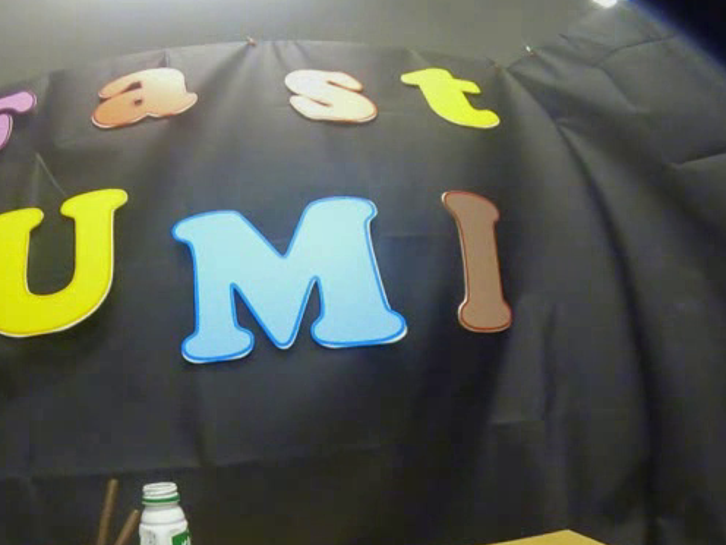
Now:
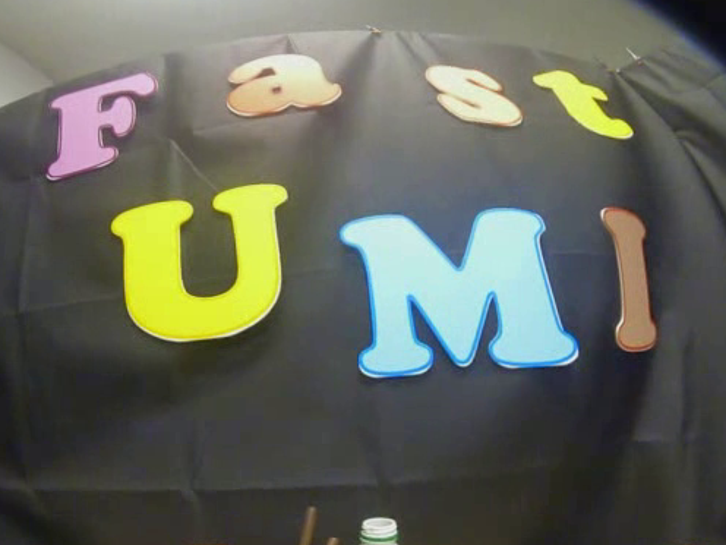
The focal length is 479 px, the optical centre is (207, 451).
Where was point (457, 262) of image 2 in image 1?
[282, 251]
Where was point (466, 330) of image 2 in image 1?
[287, 314]
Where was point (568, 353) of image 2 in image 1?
[396, 331]
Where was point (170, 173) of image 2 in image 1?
[30, 183]
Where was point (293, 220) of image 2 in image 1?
[133, 220]
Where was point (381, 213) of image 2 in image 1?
[215, 209]
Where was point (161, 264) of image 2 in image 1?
[10, 266]
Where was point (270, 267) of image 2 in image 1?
[103, 264]
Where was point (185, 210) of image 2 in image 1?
[36, 216]
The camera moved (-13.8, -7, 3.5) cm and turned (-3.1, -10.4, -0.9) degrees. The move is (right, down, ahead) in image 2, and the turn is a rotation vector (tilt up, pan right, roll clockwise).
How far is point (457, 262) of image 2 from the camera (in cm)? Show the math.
In image 1: (282, 251)
Lens distortion: too large to triangulate
Depth by eye ~ 63.5 cm
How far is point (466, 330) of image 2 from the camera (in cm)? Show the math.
In image 1: (287, 314)
Lens distortion: too large to triangulate
Depth by eye ~ 64.4 cm
